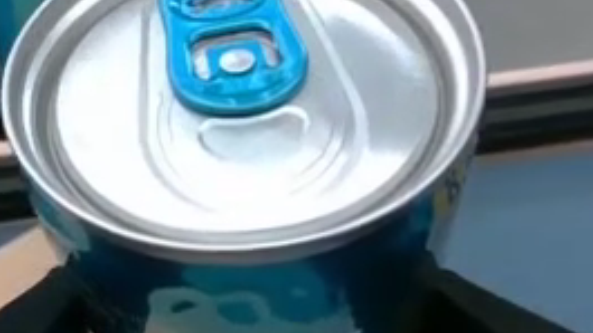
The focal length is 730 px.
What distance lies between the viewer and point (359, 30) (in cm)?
9.2

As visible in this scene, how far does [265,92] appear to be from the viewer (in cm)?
8.3

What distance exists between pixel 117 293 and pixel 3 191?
0.208 metres

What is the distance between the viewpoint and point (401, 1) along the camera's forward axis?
9.4cm

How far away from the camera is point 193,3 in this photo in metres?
0.091

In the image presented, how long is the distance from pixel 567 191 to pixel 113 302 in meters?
0.248

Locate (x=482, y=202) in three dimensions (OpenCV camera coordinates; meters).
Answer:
(0.070, 0.014, 0.294)

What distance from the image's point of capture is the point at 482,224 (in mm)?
287

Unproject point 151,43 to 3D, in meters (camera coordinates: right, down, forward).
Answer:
(-0.019, -0.016, 0.090)

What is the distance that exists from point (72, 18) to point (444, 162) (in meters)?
0.050

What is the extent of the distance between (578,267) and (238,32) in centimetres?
22.2

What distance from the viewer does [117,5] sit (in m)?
0.094

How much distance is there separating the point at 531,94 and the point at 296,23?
0.806 ft

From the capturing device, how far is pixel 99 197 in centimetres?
7.8

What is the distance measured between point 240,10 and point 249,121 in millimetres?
16

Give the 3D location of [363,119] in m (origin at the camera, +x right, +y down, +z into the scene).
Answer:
(0.007, -0.005, 0.084)

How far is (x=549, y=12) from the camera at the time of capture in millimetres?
1763

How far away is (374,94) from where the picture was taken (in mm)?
86
